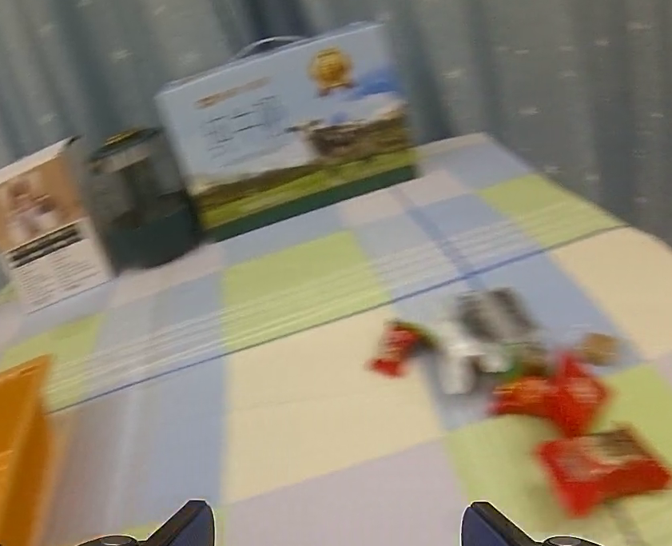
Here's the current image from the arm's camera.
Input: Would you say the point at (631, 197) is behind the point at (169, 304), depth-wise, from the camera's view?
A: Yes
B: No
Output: A
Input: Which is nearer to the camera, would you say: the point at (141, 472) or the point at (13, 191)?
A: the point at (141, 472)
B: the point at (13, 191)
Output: A
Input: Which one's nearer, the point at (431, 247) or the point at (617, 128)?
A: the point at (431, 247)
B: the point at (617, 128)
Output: A
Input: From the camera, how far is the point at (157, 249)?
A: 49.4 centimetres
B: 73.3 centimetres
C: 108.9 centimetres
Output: B
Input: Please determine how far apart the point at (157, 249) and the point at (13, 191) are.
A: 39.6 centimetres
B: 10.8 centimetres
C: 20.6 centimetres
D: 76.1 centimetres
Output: C
